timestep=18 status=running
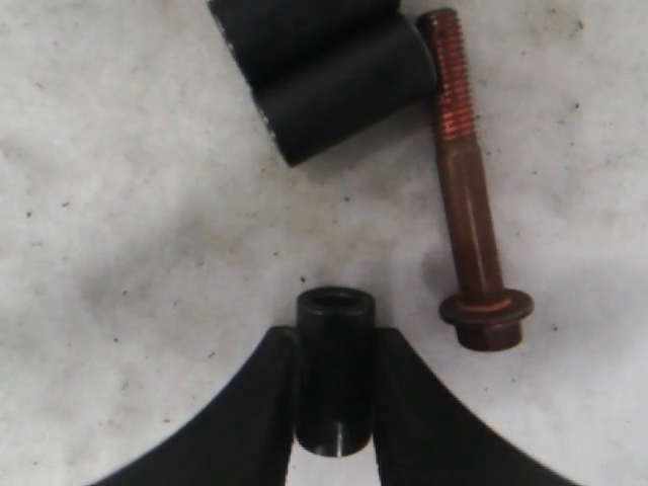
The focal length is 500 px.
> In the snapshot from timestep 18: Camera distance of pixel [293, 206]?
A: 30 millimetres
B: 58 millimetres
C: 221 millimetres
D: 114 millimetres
D: 114 millimetres
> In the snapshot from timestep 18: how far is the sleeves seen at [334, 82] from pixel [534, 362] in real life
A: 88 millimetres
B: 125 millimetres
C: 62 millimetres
A: 88 millimetres
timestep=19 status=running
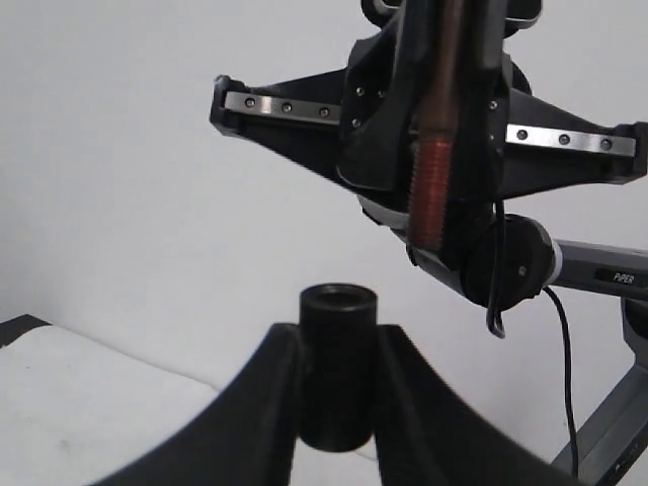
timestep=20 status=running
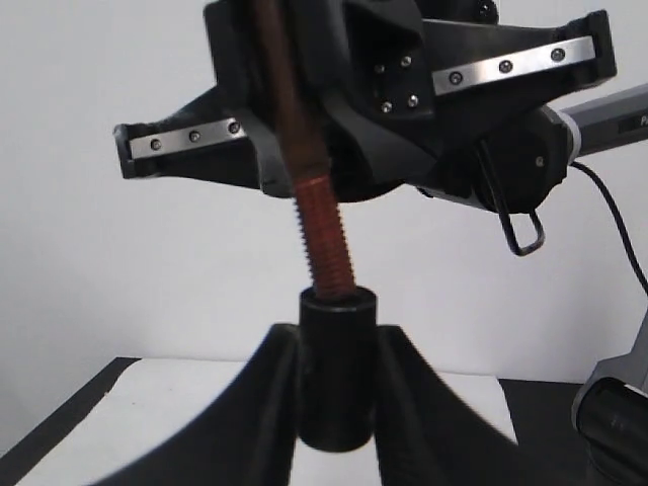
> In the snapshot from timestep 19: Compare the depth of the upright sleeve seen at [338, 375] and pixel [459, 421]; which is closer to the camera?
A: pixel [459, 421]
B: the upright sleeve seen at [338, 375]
A: pixel [459, 421]
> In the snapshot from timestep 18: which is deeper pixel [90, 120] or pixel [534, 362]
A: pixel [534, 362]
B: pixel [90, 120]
A: pixel [534, 362]
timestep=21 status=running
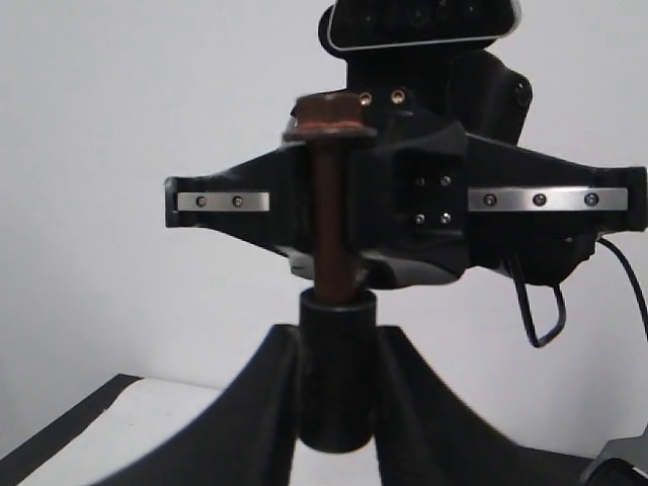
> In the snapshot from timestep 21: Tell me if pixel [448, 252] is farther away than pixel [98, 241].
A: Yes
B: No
B: No
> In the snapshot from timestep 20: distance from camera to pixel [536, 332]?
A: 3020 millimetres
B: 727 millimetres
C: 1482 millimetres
B: 727 millimetres
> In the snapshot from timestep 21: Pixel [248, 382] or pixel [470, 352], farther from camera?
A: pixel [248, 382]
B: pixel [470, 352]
B: pixel [470, 352]
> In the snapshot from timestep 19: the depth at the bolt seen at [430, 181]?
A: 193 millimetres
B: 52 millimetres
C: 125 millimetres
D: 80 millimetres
C: 125 millimetres
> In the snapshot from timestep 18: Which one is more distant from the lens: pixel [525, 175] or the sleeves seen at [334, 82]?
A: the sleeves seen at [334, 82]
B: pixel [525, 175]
B: pixel [525, 175]
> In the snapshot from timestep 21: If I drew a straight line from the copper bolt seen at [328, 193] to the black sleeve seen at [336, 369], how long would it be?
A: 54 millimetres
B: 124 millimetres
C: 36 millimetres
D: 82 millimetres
C: 36 millimetres
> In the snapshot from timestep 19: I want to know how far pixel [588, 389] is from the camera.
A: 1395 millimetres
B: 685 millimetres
B: 685 millimetres
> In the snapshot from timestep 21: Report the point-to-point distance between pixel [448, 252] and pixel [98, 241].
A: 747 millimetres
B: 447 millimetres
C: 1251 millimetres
A: 747 millimetres
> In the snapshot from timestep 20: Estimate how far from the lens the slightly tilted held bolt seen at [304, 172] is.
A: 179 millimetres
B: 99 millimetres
B: 99 millimetres
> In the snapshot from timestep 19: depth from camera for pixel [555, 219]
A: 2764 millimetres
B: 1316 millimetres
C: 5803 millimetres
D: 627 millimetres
D: 627 millimetres
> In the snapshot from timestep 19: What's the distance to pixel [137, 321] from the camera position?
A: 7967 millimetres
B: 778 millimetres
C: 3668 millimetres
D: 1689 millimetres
B: 778 millimetres
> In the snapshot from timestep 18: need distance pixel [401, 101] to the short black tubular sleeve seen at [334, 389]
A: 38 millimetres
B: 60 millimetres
B: 60 millimetres
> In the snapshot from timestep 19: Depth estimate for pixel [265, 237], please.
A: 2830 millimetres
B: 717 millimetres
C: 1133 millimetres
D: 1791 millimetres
B: 717 millimetres
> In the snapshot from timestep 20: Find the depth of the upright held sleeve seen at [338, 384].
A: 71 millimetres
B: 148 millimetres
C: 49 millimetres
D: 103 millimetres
D: 103 millimetres
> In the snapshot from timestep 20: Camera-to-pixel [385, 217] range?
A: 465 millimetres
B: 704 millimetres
B: 704 millimetres
